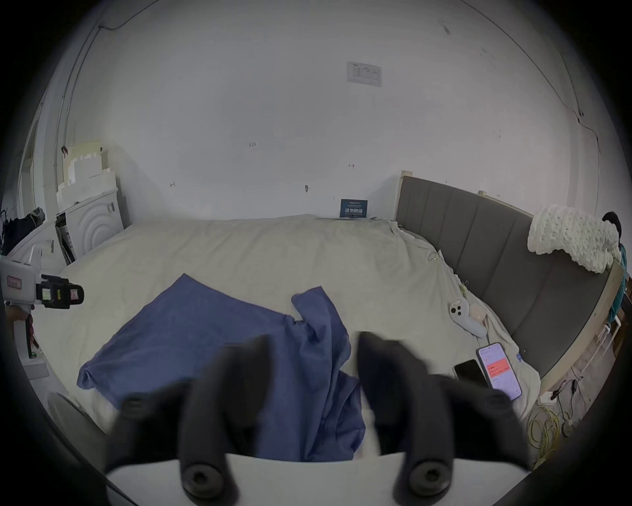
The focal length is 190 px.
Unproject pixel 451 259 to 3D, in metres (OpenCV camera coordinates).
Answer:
(0.502, 0.022, 0.578)

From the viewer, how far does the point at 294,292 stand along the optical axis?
500mm

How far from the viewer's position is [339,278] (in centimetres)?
55.8

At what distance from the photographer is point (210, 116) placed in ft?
2.794

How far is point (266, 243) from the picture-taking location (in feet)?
2.520

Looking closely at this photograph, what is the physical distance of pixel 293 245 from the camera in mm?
746

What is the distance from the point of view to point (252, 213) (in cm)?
116.6

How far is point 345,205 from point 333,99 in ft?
2.232

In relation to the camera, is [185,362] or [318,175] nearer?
[185,362]

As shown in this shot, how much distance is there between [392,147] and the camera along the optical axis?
1.007 meters

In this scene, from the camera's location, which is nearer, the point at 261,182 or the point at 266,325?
the point at 266,325

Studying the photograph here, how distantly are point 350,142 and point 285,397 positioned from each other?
3.966 ft

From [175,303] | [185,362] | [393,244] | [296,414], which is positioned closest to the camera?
[296,414]

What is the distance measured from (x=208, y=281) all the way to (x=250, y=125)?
3.115 ft

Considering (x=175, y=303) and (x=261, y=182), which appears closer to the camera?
(x=175, y=303)

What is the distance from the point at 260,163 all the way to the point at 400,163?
35.09 inches

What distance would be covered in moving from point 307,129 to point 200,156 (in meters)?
0.713

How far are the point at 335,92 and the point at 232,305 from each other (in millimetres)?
1215

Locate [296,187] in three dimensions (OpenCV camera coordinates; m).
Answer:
(-0.125, -0.408, 1.116)

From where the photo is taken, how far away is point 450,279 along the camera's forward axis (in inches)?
19.98

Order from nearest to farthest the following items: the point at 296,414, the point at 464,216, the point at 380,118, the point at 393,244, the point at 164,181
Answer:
the point at 296,414
the point at 464,216
the point at 393,244
the point at 380,118
the point at 164,181

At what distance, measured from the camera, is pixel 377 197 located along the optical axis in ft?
3.806

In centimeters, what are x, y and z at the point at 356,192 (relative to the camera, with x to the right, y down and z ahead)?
(26.0, -38.9, 114.5)
